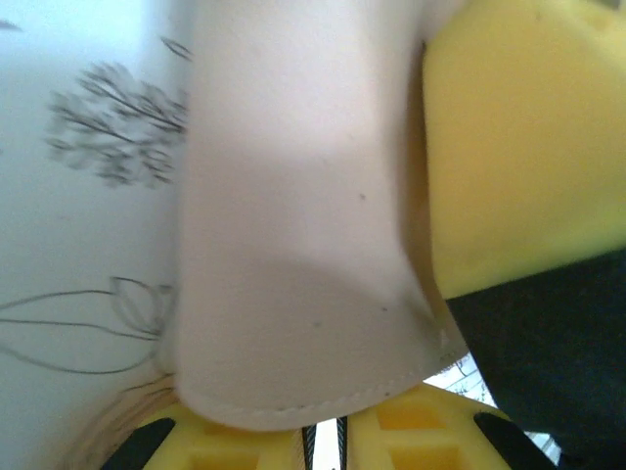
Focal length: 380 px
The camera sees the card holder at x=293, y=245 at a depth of 7 cm.
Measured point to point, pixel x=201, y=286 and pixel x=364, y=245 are 3 cm apart.
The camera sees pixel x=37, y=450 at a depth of 6 cm.
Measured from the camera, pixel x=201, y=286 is 7 cm away.
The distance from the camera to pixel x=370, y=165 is 7 cm.
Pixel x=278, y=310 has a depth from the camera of 7 cm.
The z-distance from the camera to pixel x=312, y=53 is 7 cm.
